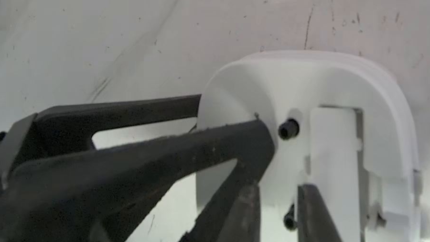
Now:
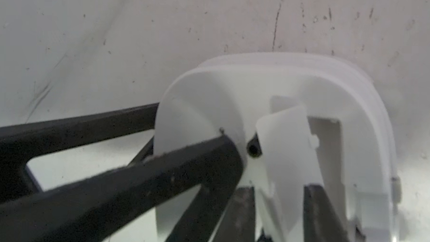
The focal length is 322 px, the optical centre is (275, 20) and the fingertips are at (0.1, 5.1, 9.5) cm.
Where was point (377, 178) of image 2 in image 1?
[397, 167]
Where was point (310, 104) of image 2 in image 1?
[336, 95]
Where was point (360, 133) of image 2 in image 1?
[383, 124]
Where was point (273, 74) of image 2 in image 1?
[303, 66]
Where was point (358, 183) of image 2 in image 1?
[379, 170]
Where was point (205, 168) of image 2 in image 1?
[241, 145]
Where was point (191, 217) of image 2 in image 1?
[228, 187]
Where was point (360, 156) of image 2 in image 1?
[381, 145]
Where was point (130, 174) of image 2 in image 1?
[180, 141]
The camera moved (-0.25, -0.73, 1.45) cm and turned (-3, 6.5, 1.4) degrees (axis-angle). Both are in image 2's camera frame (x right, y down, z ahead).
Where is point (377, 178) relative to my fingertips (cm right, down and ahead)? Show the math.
Match in image 1: (397, 167)
Lens distortion: small
Without the rotation = (397, 167) rotated by (3, -6.5, -1.4) degrees = (358, 140)
Parallax in y = 140 - 178 = -38 px
Pixels from centre = 140 - 20 = 120 px
Depth = (focal length * move down - pixels from centre * move ahead) / parallax = (322 * (-0.73) - 120 * 1.45) / (-38) = (-235.06 - 174) / (-38) = -409.06 / (-38) = 10.8 cm
Right of the camera ~ 3.4 cm
Down from the camera ~ 5.0 cm
Offset = (right, down, depth) - fingertips = (3.4, 5.0, 10.8) - (0.1, 5.1, 9.5) = (3.3, -0.1, 1.3) cm
Would the fingertips close on that exact spot? maybe
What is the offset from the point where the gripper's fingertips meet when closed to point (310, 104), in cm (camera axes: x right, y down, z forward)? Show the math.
Match in image 1: (336, 95)
Lens distortion: small
Without the rotation = (336, 95) rotated by (3, -6.5, -1.4) degrees = (300, 75)
Parallax in y = 75 - 104 = -29 px
Pixels from centre = 75 - 20 = 55 px
Depth = (focal length * move down - pixels from centre * move ahead) / parallax = (322 * (-0.73) - 55 * 1.45) / (-29) = (-235.06 - 79.75) / (-29) = -314.81 / (-29) = 10.9 cm
Right of the camera ~ 1.2 cm
Down from the camera ~ 2.6 cm
Offset = (right, down, depth) - fingertips = (1.2, 2.6, 10.9) - (0.1, 5.1, 9.5) = (1.1, -2.5, 1.4) cm
Would the fingertips close on that exact spot? no
